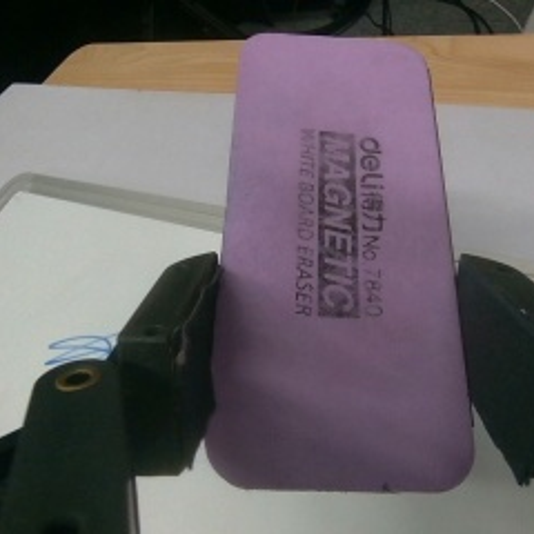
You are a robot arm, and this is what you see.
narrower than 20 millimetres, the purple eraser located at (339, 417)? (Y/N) N
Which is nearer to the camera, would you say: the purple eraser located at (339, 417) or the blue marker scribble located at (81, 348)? purple eraser
